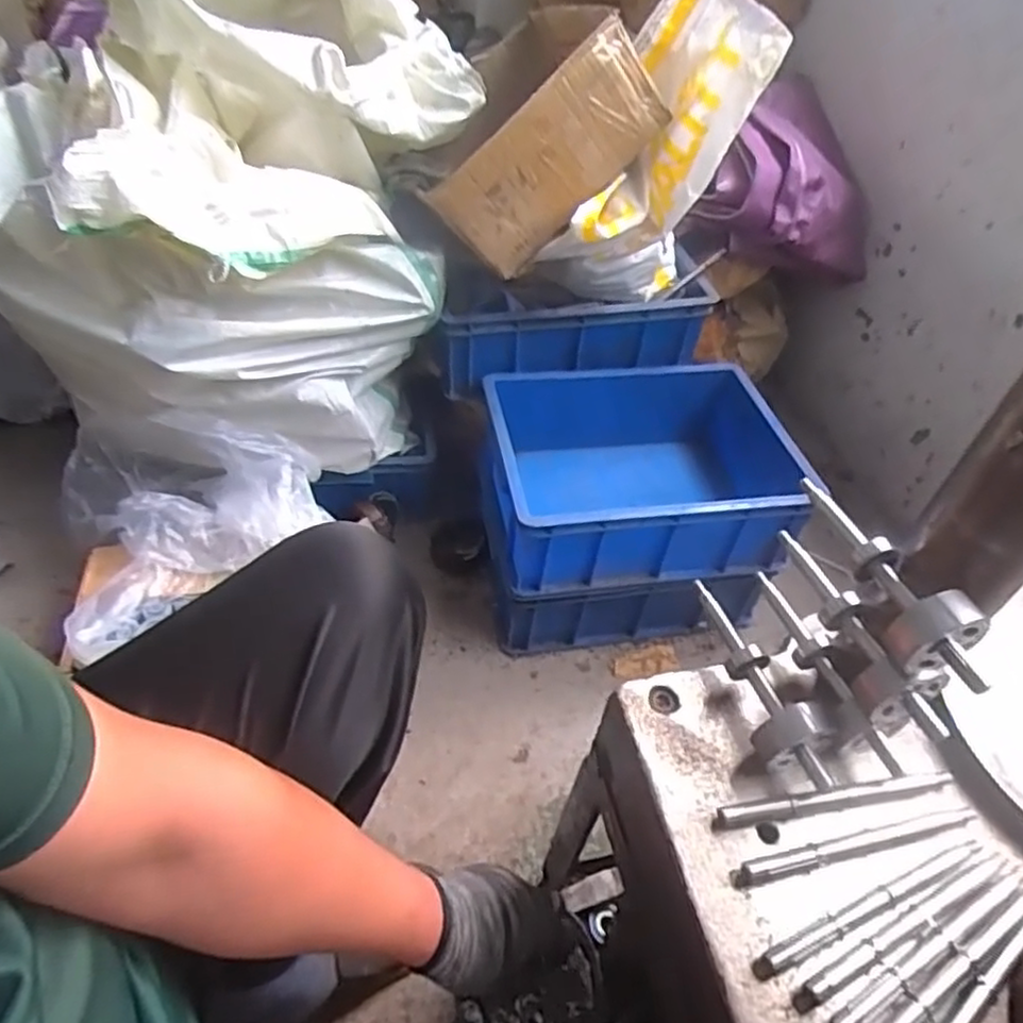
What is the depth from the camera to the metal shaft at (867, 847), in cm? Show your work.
Edge pixels: (731, 879), (974, 812)
Actual size across the line of sight ~ 15.6 cm
Apparent size = sqrt((974 - 731)**2 + (879 - 812)**2) = 252 px
Focal length ~ 730 px
Distance = focal length * actual size / apparent size = 730 * 15.6 / 252 = 45.2 cm
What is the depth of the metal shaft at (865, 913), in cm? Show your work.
Edge pixels: (753, 975), (975, 850)
Actual size across the line of sight ~ 15.0 cm
Apparent size = sqrt((975 - 753)**2 + (975 - 850)**2) = 255 px
Distance = focal length * actual size / apparent size = 730 * 15.0 / 255 = 42.9 cm
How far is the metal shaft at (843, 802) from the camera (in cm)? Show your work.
Edge pixels: (711, 820), (951, 782)
Actual size across the line of sight ~ 15.7 cm
Apparent size = sqrt((951 - 711)**2 + (820 - 782)**2) = 243 px
Distance = focal length * actual size / apparent size = 730 * 15.7 / 243 = 47.2 cm
